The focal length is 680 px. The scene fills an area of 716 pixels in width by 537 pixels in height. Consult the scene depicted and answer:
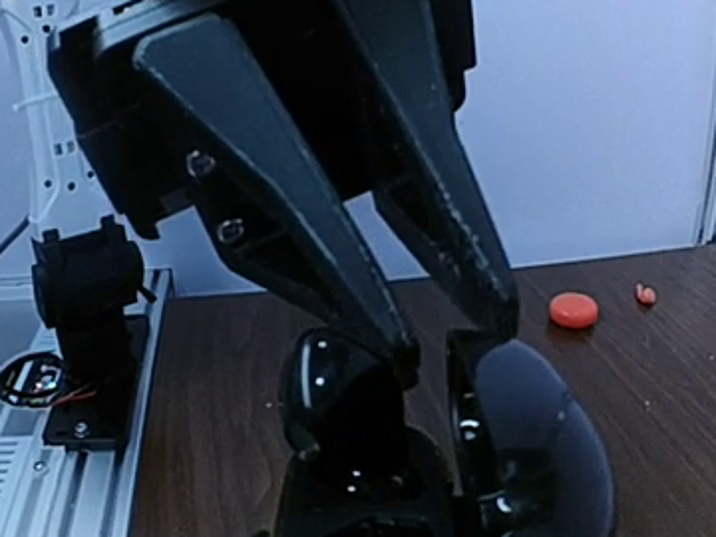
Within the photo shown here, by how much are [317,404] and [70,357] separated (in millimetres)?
508

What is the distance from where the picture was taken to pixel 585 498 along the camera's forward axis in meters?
0.078

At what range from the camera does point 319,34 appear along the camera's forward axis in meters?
0.142

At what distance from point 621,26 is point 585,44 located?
0.055 m

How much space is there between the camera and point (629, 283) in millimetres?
729

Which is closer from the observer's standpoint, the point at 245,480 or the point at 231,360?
the point at 245,480

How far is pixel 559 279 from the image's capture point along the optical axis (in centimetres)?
74.8

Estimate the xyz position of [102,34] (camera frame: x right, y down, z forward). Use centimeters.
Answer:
(-5.4, -4.9, 13.0)

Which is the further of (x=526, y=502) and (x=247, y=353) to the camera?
(x=247, y=353)

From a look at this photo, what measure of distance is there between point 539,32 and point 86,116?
0.680 m

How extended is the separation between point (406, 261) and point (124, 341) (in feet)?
1.093

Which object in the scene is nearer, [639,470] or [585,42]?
[639,470]

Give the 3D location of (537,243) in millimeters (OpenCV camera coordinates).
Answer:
(228, -30, 835)

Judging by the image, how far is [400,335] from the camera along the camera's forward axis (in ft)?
0.346

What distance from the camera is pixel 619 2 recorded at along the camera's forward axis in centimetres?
71.9

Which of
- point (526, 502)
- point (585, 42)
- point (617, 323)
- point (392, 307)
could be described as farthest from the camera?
point (585, 42)

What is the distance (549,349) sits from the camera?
2.023 ft

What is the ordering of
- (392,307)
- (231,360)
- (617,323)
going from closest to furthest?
(392,307)
(231,360)
(617,323)

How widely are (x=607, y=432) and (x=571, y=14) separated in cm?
47.6

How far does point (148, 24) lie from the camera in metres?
0.127

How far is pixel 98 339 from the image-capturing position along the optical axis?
1.751 ft

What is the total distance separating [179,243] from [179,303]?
79 millimetres

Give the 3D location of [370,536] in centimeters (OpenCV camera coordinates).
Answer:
(0.2, 3.3, 7.8)
